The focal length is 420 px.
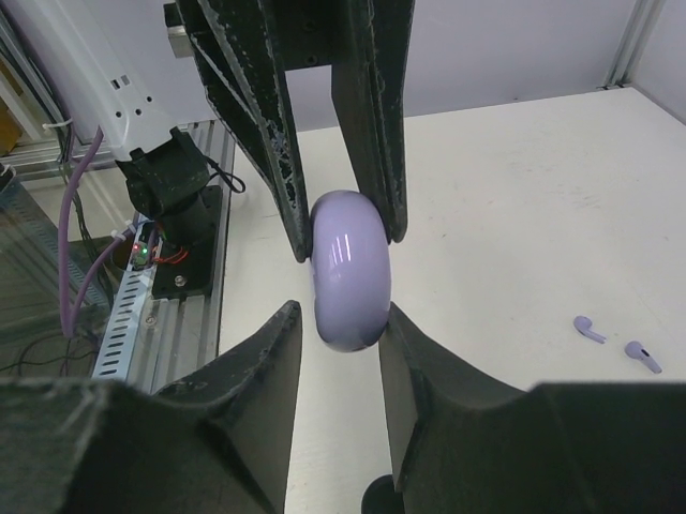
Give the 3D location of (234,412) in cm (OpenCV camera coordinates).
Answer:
(-1.5, 2.1, 5.7)

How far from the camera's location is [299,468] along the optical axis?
34.8 centimetres

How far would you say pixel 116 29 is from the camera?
2.078 feet

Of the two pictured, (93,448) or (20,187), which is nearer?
(93,448)

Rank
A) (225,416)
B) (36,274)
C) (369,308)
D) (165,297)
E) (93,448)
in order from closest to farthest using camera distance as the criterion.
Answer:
(93,448) < (225,416) < (369,308) < (165,297) < (36,274)

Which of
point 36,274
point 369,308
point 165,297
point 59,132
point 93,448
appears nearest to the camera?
point 93,448

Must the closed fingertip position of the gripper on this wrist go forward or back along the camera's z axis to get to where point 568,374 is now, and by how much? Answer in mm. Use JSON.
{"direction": "forward", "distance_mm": 235}

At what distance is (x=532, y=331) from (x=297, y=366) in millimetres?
354

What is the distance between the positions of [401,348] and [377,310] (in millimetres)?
15

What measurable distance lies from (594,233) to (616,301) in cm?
10.1

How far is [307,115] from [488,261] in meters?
0.468

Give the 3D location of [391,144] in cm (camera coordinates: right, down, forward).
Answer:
(1.3, -3.2, 11.5)

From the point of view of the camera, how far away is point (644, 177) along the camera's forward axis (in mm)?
560

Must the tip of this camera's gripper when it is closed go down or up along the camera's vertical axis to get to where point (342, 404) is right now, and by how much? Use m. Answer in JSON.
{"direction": "down", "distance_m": 0.115}

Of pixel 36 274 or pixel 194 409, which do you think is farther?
pixel 36 274

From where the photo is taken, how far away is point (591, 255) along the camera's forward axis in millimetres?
476

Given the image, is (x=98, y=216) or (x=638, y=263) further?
(x=98, y=216)

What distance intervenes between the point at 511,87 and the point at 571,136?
207 millimetres

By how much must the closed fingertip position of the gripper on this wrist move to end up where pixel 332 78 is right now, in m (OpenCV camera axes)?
(-0.003, -0.084, 0.003)

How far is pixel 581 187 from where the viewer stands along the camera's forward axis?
21.87 inches

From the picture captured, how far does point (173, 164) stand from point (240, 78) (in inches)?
14.83

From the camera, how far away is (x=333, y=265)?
0.354ft

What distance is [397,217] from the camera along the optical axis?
0.122 meters

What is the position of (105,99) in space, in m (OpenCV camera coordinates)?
(-0.225, -0.151, 0.388)

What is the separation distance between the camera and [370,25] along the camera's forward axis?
0.104m

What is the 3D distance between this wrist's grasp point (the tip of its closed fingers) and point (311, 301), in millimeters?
318

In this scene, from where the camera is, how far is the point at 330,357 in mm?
416
